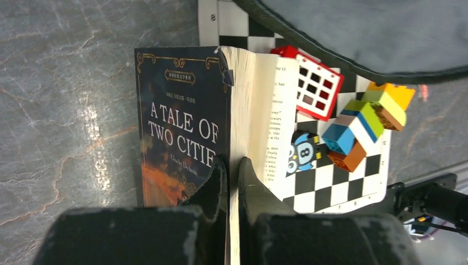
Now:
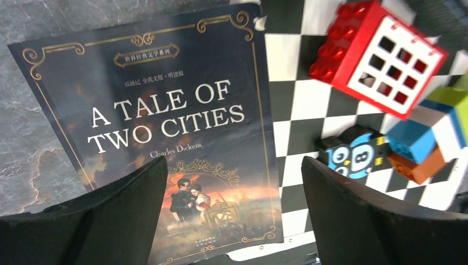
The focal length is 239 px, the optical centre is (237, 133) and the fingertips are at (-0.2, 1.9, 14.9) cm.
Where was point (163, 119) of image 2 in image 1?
[179, 133]
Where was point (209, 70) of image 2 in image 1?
[208, 108]
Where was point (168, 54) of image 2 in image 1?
[189, 80]
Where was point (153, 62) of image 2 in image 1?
[181, 83]
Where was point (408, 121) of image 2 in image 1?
[334, 125]
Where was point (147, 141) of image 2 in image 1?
[170, 144]
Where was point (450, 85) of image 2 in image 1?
[357, 98]
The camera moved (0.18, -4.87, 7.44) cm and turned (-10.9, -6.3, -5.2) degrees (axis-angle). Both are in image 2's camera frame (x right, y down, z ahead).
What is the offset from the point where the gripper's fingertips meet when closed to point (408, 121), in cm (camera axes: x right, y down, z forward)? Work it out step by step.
Same point in image 1: (334, 125)
Lens distortion: small
Corrected for the turn = (334, 125) rotated by (10.9, 6.3, 5.2) degrees = (371, 88)
Disparity in x = 371 − 408 = -37 px
Pixels from centre = 371 − 237 = 134 px
Depth = (focal length × move right − pixels from centre × move ahead) ÷ disparity = (239 × 0.18 − 134 × 7.44) ÷ (-37) = (43.02 − 996.96) ÷ (-37) = -953.94 ÷ (-37) = 25.8 cm
Right of the camera ≈ 18.7 cm
Down from the camera ≈ -1.3 cm
From the fingertips = (right, down, depth) − fingertips = (18.7, -1.3, 25.8) − (-0.2, 1.9, 14.9) = (18.9, -3.2, 10.9) cm
Between the fingers? no
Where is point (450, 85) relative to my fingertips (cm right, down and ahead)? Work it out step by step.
Same point in image 1: (357, 98)
Lens distortion: small
Corrected for the turn = (357, 98) rotated by (10.9, 6.3, 5.2) degrees = (404, 59)
Disparity in x = 404 − 450 = -46 px
Pixels from centre = 404 − 237 = 167 px
Depth = (focal length × move right − pixels from centre × move ahead) ÷ disparity = (239 × 0.18 − 167 × 7.44) ÷ (-46) = (43.02 − 1242.48) ÷ (-46) = -1199.46 ÷ (-46) = 26.1 cm
Right of the camera ≈ 23.5 cm
Down from the camera ≈ -5.3 cm
From the fingertips = (right, down, depth) − fingertips = (23.5, -5.3, 26.1) − (-0.2, 1.9, 14.9) = (23.7, -7.2, 11.2) cm
Between the fingers? no
